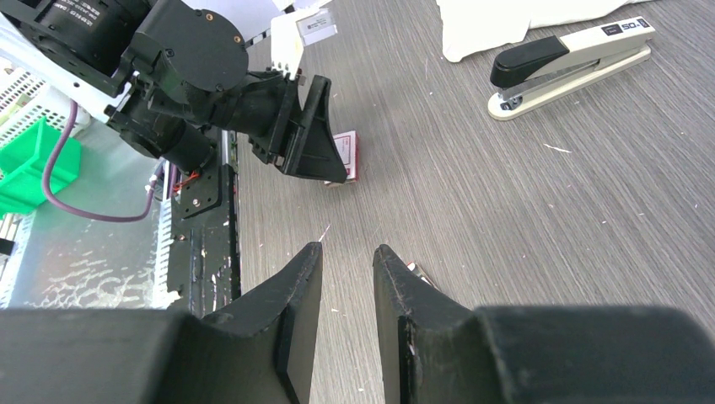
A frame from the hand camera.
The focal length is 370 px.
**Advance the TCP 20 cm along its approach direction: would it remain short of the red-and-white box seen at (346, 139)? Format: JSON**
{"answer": true}

